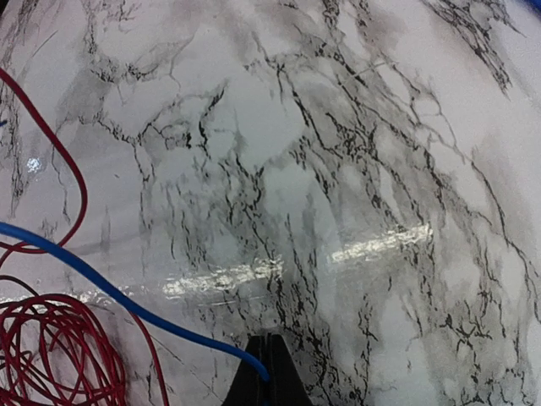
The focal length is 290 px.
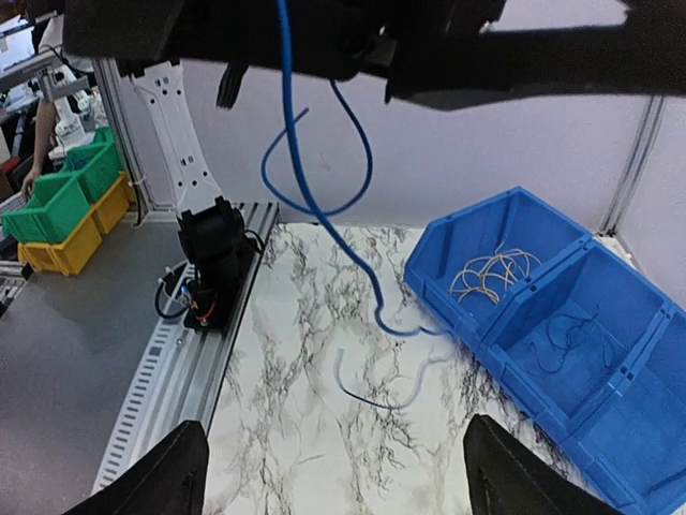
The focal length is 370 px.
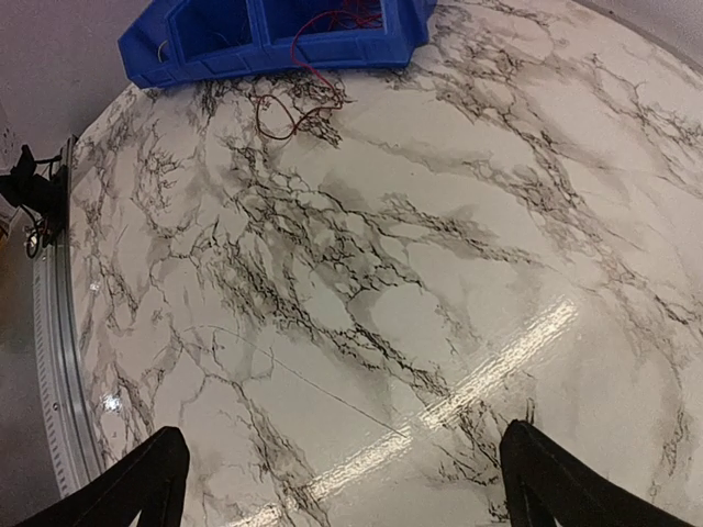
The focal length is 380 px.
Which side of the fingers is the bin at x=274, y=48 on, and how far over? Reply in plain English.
Looks like 70 mm left.
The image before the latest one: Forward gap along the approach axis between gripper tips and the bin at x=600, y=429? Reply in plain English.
I'd say 147 mm.
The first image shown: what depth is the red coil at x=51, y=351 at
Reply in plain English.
107 mm or so.
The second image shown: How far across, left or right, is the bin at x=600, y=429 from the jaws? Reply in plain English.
Just about 330 mm right.
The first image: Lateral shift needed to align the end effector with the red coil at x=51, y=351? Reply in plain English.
About 109 mm left.
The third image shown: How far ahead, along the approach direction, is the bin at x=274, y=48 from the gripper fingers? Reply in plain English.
About 345 mm.
